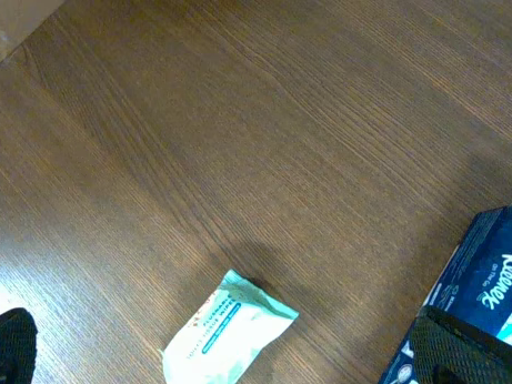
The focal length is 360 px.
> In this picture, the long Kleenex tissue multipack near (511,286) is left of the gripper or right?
I'd say right.
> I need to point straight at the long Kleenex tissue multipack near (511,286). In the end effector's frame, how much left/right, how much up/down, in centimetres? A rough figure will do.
You'd move 20 centimetres right and 10 centimetres down.
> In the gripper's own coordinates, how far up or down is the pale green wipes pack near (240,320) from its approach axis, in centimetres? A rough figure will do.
You'd move 14 centimetres down.
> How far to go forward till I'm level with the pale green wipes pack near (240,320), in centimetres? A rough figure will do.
15 centimetres forward.
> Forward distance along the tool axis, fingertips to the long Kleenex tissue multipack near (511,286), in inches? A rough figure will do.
Approximately 5 inches.
